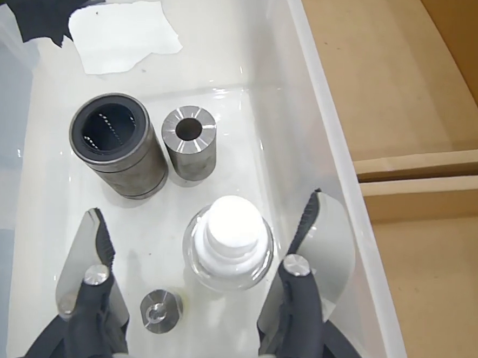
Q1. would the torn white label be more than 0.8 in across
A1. yes

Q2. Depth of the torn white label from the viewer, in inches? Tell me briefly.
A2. Around 7.4 in.

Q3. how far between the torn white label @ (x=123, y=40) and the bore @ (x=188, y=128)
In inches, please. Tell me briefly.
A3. They're about 3.3 in apart.

